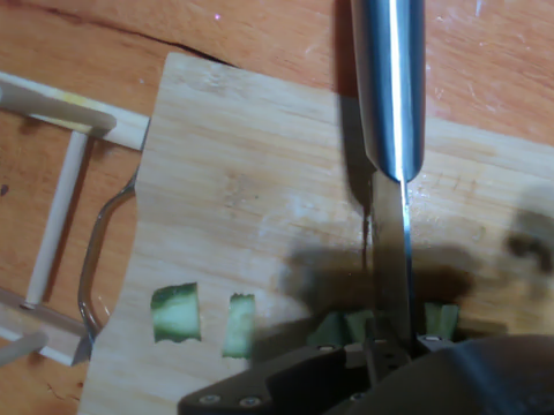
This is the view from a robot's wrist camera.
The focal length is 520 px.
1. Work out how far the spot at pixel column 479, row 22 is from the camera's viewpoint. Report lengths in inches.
11.0 in
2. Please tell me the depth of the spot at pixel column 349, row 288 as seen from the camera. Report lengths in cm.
27.4 cm
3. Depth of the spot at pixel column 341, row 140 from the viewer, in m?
0.274 m
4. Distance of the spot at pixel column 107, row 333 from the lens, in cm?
29.3 cm
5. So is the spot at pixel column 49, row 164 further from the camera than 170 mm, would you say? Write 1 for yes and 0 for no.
1
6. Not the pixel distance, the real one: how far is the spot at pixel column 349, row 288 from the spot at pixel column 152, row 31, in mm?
184 mm
